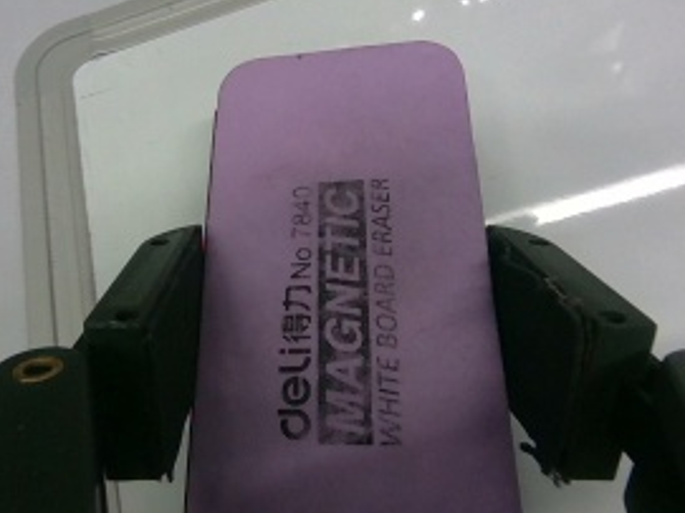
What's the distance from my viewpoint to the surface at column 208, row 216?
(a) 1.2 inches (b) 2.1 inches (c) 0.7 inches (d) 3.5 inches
d
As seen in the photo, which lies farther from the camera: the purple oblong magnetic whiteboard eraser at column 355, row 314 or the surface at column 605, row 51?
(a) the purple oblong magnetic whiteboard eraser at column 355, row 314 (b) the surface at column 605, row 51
b
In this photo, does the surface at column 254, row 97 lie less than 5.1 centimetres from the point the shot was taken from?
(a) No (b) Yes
a
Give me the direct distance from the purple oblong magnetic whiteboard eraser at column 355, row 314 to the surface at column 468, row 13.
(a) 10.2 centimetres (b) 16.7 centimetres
a
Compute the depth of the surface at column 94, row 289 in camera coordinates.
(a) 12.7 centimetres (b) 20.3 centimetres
a
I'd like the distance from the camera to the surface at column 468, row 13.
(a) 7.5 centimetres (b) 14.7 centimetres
b
